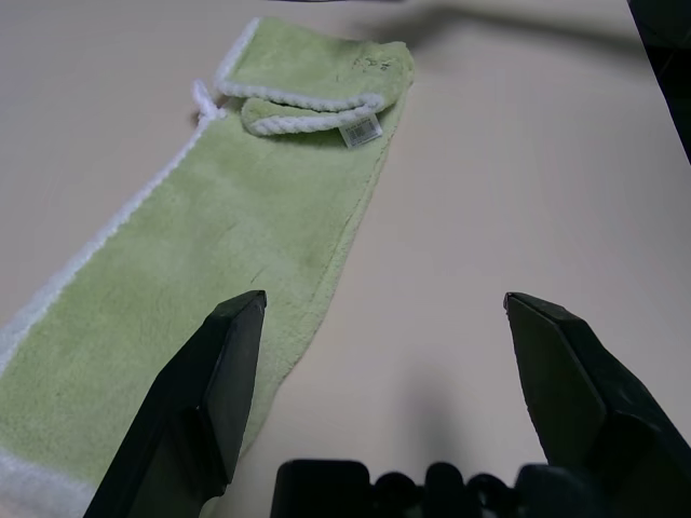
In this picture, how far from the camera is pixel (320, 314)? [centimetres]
20.0 cm.
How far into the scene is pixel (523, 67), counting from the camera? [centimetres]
36.4 cm.
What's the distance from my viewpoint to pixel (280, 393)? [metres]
0.177 m.
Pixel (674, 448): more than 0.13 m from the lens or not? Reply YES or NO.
NO.
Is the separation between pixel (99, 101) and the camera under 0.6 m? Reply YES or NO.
YES.
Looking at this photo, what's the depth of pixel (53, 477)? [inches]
6.1 in.
